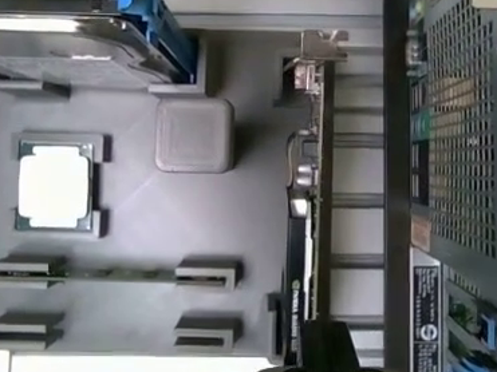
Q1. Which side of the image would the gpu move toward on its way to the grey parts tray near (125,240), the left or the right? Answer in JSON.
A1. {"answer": "left"}

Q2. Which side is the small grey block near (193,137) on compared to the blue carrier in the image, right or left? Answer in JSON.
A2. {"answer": "right"}

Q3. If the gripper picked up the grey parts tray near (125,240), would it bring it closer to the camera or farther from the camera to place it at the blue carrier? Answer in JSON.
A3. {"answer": "closer"}

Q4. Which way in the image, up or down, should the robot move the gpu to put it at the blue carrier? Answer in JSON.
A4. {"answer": "up"}

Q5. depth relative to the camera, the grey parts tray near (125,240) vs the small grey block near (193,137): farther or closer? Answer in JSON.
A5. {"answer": "farther"}

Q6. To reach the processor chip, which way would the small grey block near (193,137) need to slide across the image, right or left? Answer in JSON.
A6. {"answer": "left"}

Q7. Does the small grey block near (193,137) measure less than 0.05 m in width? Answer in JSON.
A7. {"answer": true}

